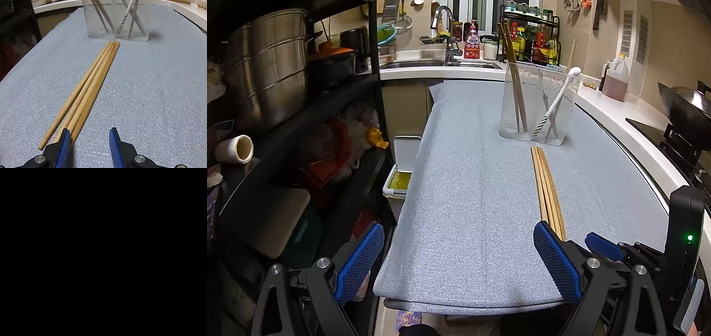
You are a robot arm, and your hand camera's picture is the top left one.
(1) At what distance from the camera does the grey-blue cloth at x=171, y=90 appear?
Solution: 6.7 in
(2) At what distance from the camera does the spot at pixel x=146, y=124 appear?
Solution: 5.3 in
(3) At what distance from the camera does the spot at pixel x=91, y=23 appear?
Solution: 12.1 in
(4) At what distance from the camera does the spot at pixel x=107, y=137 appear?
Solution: 5.0 in
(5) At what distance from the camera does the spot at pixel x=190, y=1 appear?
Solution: 28.3 in
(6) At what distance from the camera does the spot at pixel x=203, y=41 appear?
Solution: 11.8 in
